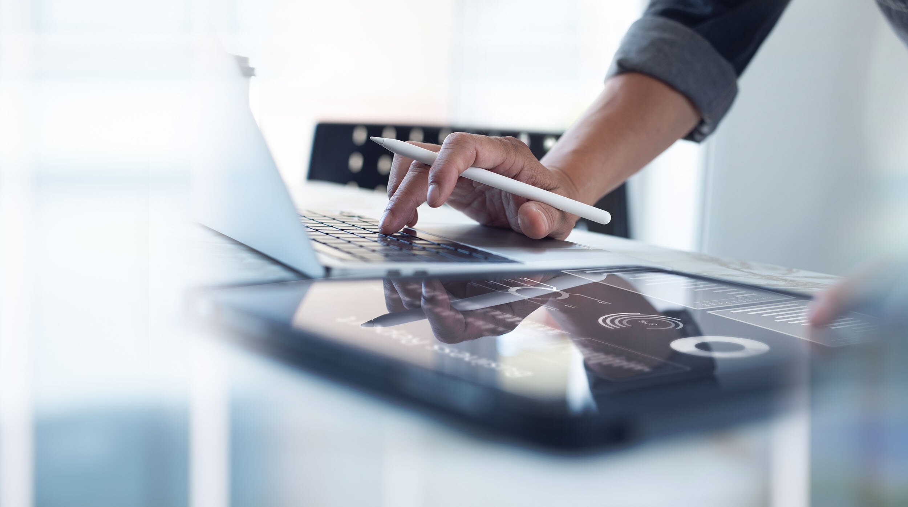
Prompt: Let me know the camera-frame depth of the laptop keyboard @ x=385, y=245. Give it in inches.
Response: 24.2 inches

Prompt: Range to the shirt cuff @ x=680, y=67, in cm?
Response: 82.5 centimetres

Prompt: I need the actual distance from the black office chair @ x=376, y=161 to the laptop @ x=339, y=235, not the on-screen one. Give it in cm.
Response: 88.8 centimetres

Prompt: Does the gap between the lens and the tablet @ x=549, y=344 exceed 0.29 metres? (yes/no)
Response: yes

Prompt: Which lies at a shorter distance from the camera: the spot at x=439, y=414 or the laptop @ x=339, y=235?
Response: the spot at x=439, y=414

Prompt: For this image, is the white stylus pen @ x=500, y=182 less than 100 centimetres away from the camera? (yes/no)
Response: yes

